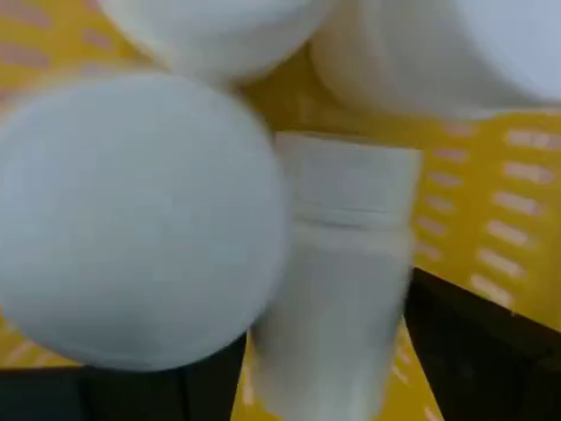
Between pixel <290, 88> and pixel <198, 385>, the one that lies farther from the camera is pixel <290, 88>.
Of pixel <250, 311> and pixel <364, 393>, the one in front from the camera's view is pixel <250, 311>.
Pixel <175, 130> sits five centimetres from the camera.
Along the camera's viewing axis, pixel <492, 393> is seven centimetres out.
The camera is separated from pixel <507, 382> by six centimetres.
